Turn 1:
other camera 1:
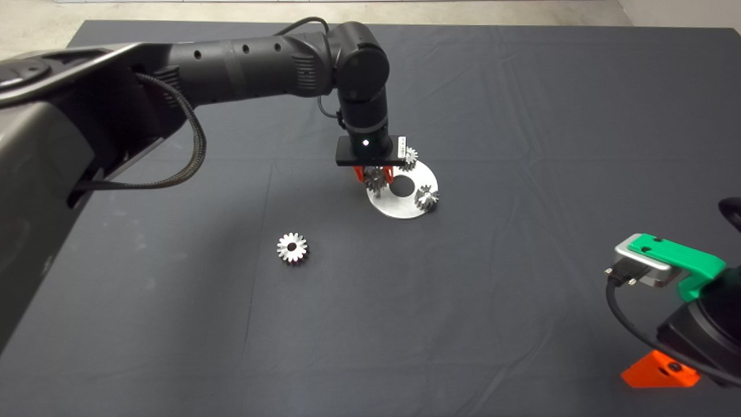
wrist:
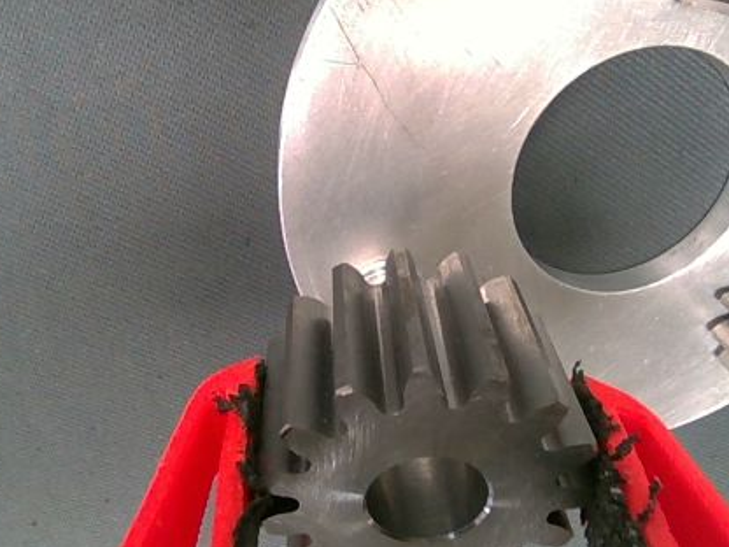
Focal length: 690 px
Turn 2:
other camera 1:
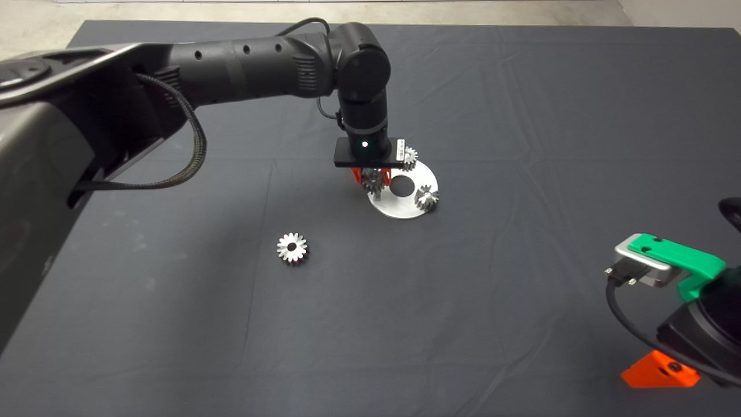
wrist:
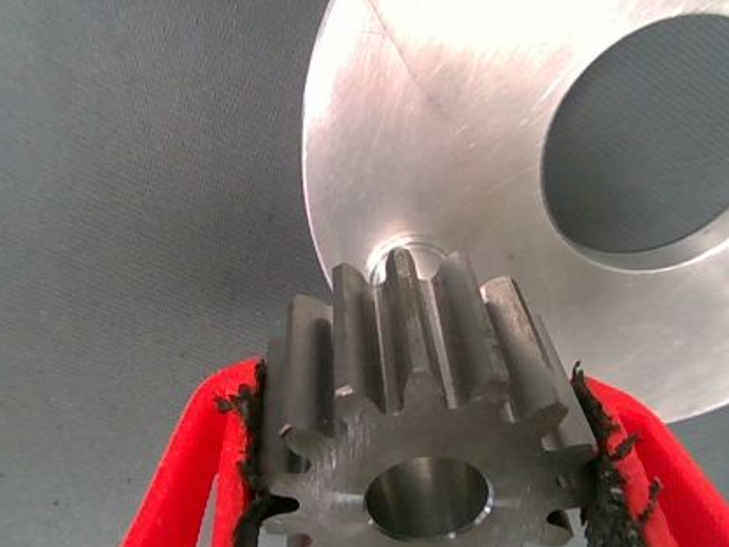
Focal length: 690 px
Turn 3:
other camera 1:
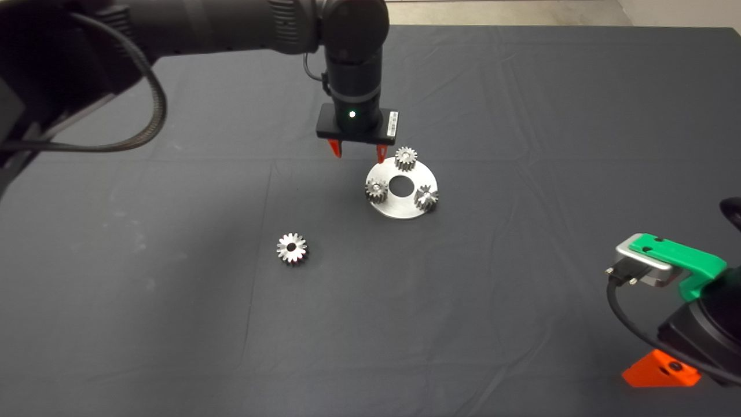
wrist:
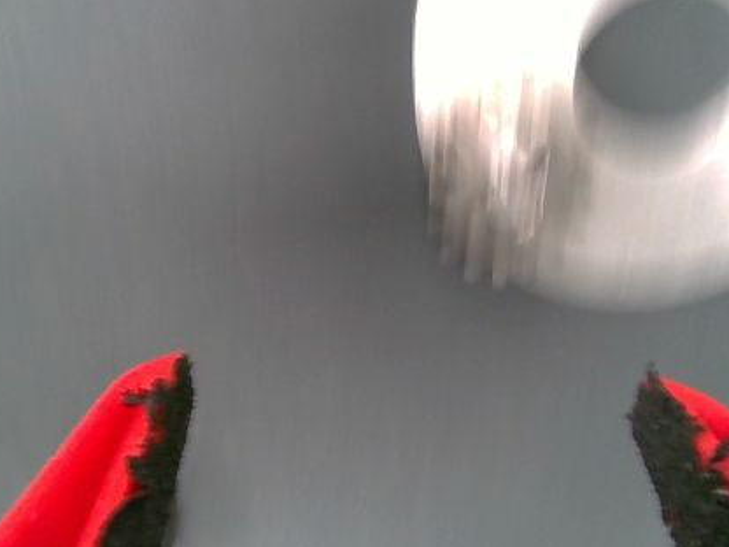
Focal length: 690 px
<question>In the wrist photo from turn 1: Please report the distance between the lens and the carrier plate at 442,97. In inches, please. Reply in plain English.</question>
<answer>The depth is 4.8 inches.</answer>
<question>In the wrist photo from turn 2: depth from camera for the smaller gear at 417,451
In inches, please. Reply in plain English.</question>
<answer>About 3.1 inches from the camera.</answer>
